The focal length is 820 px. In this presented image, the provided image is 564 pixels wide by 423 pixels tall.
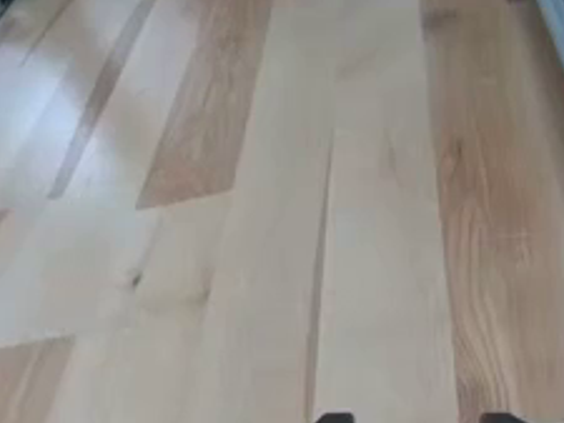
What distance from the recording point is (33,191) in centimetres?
41.5

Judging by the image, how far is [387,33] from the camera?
16.97 inches

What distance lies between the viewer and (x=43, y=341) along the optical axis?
0.31 meters

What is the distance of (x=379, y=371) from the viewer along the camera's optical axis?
0.811 feet

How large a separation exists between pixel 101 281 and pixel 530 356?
0.583ft

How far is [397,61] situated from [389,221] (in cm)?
12.7

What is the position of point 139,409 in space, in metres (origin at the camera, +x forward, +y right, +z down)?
(0.268, -0.047, 0.066)

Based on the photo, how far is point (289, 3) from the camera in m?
0.51

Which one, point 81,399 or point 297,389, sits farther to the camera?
point 81,399

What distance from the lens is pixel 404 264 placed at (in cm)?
28.4

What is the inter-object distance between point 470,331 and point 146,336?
11.8cm

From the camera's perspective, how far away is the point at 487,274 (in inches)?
10.47

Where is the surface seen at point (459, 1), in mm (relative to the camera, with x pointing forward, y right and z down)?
(435, 94, -109)

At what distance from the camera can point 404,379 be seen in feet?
0.79

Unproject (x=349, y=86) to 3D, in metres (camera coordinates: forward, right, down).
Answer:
(0.399, 0.033, -0.059)

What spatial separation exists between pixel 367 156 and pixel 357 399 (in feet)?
0.43

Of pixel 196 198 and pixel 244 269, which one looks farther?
pixel 196 198

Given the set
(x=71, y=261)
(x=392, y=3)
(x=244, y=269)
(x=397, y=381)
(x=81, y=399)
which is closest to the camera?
(x=397, y=381)

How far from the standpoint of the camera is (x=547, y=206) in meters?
0.28

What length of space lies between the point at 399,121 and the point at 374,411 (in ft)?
0.53

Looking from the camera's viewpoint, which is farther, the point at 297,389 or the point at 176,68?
the point at 176,68

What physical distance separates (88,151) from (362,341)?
0.22 m

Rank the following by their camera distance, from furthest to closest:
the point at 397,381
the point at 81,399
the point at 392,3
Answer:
the point at 392,3 → the point at 81,399 → the point at 397,381
